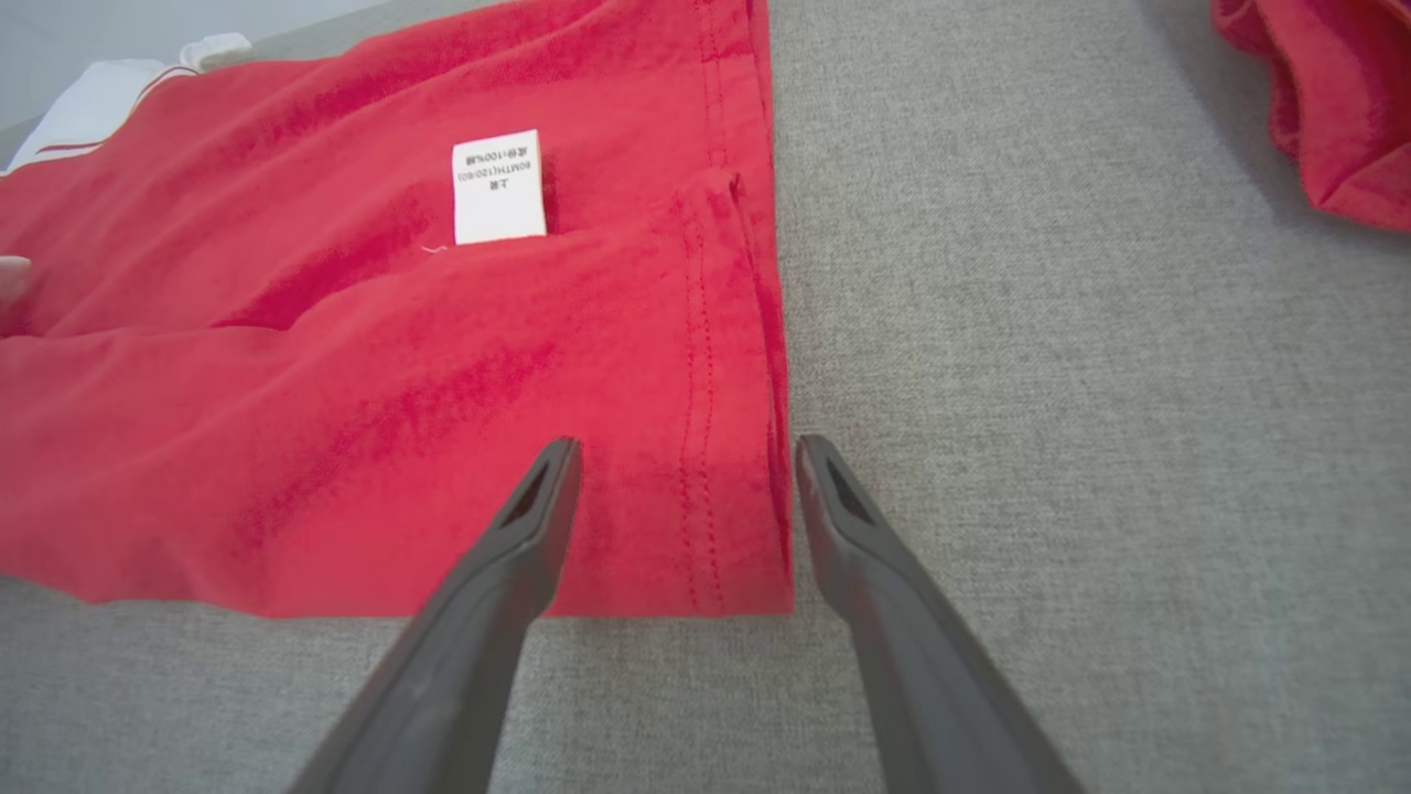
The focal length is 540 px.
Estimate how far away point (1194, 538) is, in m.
0.101
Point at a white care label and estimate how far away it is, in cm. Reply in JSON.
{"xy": [497, 172], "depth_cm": 14.9}
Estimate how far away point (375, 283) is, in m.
0.145
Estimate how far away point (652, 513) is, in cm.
11.0
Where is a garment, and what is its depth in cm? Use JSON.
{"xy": [301, 373], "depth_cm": 12.8}
